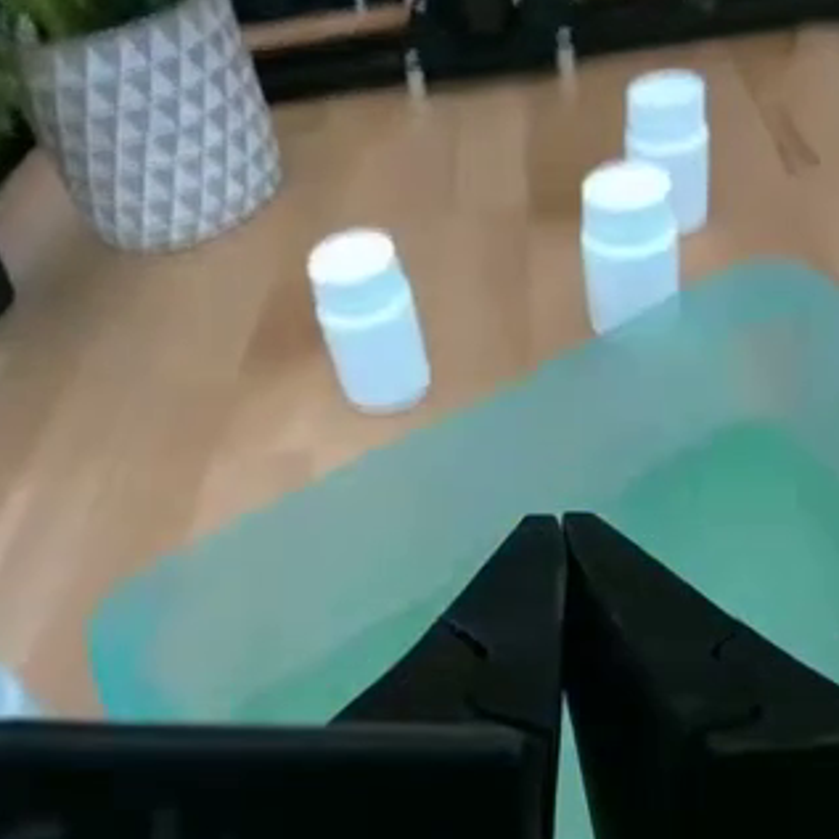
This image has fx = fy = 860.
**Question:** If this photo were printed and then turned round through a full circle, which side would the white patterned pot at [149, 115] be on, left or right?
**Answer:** Left

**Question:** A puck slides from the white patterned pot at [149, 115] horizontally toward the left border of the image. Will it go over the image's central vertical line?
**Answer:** No

